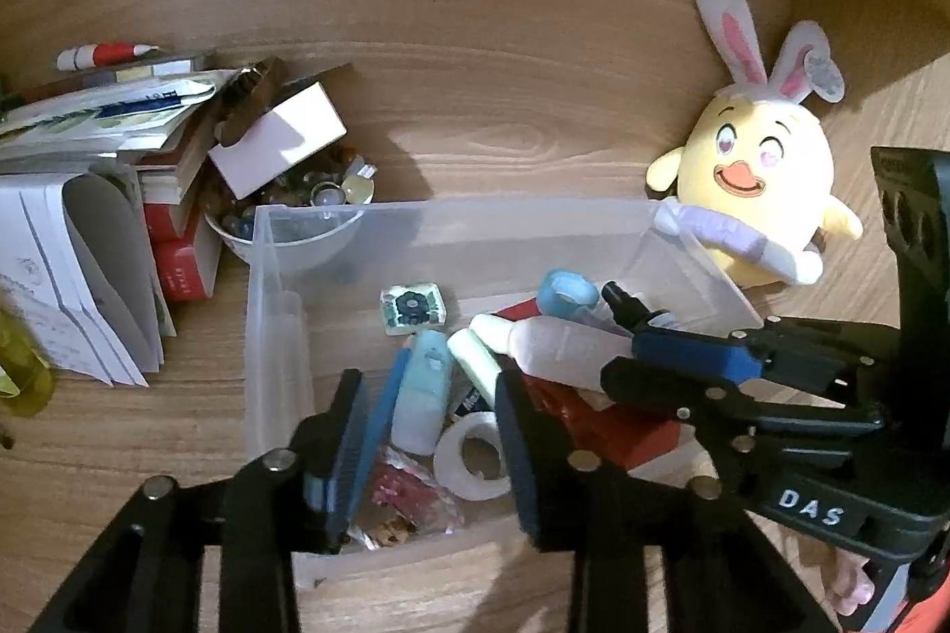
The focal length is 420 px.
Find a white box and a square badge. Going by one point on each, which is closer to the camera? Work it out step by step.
White box: at (280, 140), depth ≈ 20.6 cm
Square badge: at (412, 309), depth ≈ 23.8 cm
Depths: 20.6 < 23.8
Closer to the camera: white box
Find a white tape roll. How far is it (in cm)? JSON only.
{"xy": [475, 455], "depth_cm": 17.8}
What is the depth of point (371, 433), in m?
0.182
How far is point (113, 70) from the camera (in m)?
0.174
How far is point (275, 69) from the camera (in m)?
0.204
